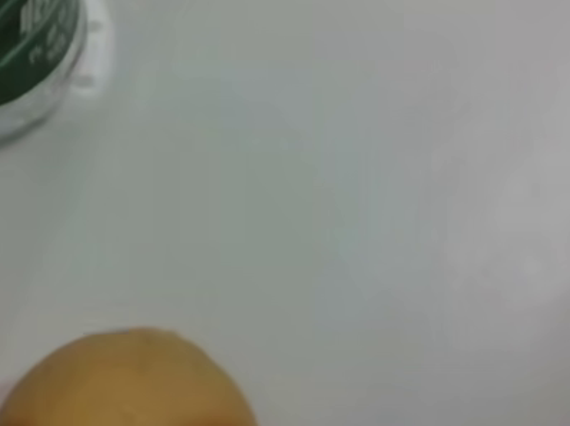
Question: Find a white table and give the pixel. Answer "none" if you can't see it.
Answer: (406, 163)

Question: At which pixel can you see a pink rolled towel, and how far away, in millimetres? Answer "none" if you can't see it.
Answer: none

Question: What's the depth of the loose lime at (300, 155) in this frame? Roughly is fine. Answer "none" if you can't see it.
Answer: none

